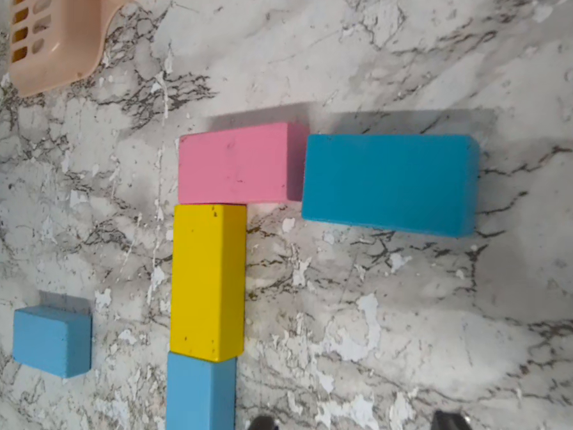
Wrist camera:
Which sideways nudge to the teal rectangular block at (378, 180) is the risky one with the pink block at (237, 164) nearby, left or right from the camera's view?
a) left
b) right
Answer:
a)
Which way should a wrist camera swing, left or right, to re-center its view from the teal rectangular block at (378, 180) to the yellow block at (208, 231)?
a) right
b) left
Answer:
b)
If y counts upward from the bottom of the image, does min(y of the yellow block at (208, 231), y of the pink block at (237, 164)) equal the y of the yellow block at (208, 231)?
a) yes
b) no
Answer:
a)
